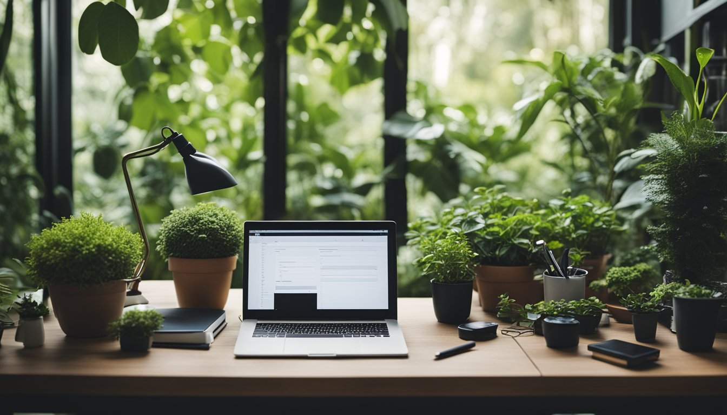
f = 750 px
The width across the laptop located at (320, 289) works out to 1 foot.
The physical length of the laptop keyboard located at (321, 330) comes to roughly 1 foot.
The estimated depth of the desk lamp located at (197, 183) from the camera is 5 feet.
